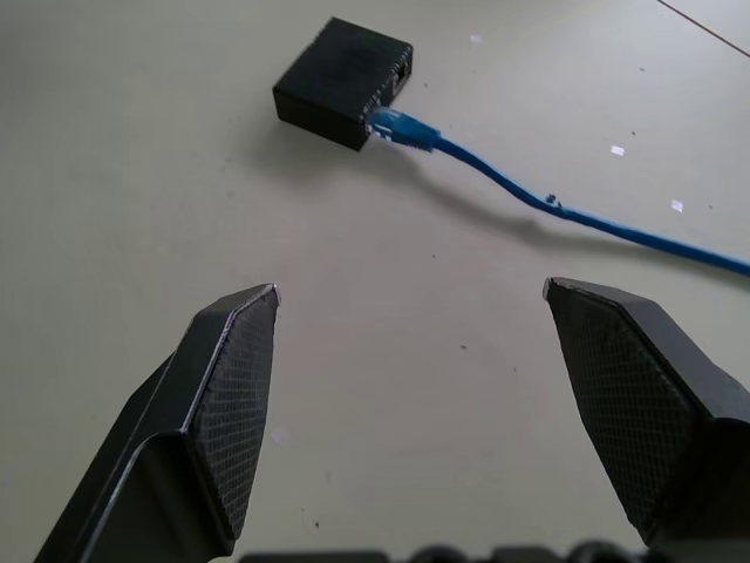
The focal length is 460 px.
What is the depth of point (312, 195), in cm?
20.1
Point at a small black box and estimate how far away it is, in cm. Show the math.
Position in the image: (353, 70)
Edge pixels: (308, 130), (375, 33)
Size in pixels = sqrt((375 - 308)**2 + (130 - 33)**2) = 118 px
True size ~ 5.8 cm
Depth = focal length * true size / size in pixels = 460 * 5.8 / 118 = 22.6 cm
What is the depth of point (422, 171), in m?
0.21
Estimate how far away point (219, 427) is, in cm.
6.7
